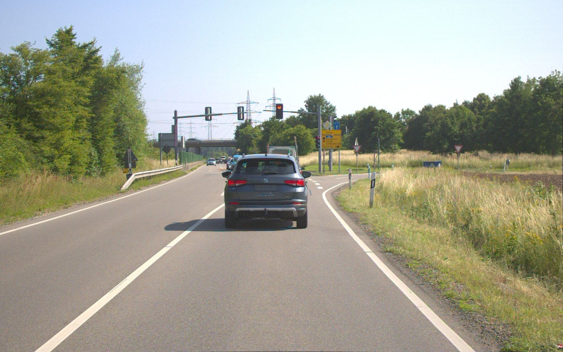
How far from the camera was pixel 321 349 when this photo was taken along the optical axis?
8.02 metres

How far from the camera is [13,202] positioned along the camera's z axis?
90.4 feet

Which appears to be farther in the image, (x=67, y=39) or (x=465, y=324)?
(x=67, y=39)

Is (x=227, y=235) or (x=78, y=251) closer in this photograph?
(x=78, y=251)

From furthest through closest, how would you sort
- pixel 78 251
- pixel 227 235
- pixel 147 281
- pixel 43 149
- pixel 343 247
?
pixel 43 149 > pixel 227 235 > pixel 343 247 > pixel 78 251 > pixel 147 281

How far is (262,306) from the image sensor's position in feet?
33.5

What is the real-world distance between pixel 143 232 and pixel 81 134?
90.3 feet

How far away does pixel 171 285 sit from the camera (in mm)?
11975

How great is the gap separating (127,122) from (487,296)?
47916 millimetres

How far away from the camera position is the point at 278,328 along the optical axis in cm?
892

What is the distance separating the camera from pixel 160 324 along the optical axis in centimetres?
913

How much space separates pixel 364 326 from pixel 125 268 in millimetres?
5328

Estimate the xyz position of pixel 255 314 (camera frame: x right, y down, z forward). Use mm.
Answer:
(-240, 1378, 9853)

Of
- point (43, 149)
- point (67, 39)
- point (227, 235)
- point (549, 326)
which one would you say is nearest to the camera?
point (549, 326)

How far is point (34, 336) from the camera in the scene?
8485mm

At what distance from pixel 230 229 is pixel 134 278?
8531 millimetres

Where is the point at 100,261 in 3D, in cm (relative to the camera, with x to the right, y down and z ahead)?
(-259, 128, 1456)

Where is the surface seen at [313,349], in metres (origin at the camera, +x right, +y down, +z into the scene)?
(0.27, 1.42, 8.11)

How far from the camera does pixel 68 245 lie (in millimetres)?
17051

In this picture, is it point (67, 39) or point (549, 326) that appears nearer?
point (549, 326)

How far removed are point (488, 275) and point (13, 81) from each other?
1413 inches

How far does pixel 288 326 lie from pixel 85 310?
2.19 meters

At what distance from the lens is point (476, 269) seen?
45.4 ft
